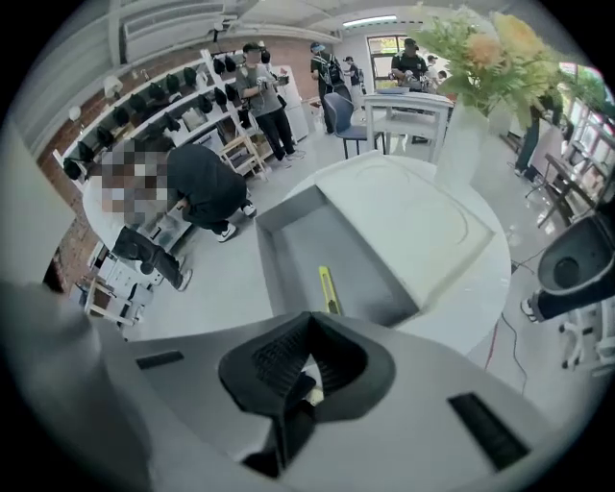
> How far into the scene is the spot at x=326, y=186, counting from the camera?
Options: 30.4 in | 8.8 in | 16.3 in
8.8 in
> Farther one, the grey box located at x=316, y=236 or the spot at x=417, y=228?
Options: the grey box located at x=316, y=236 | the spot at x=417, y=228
the grey box located at x=316, y=236
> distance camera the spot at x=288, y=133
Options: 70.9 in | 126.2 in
70.9 in
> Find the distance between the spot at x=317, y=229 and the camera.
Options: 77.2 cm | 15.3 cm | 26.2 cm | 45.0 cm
26.2 cm
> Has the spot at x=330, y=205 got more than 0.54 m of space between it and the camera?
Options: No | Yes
No
